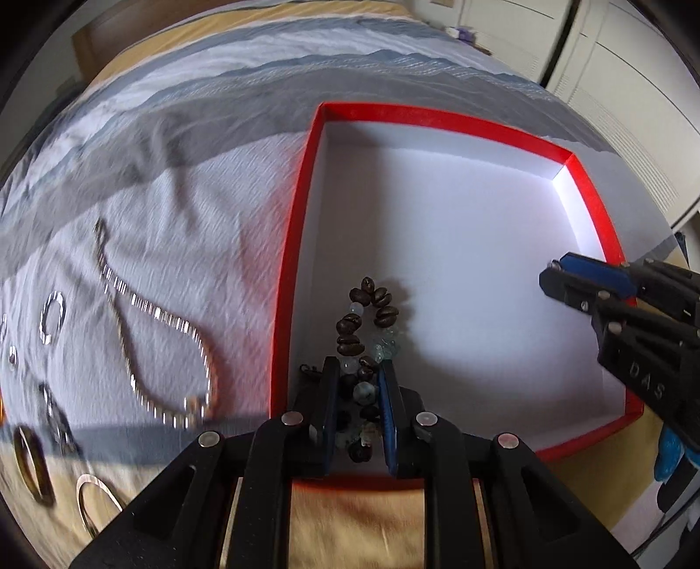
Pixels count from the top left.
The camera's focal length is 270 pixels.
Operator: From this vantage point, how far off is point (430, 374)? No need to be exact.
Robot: 116 mm
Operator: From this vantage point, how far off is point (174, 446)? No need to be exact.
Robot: 89 mm
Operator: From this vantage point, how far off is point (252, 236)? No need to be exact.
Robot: 136 mm
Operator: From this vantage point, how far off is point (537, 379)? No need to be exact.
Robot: 117 mm
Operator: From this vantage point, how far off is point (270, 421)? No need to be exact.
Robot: 70 mm
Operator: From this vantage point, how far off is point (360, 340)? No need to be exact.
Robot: 121 mm
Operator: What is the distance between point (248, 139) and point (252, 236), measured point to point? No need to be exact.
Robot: 99 mm
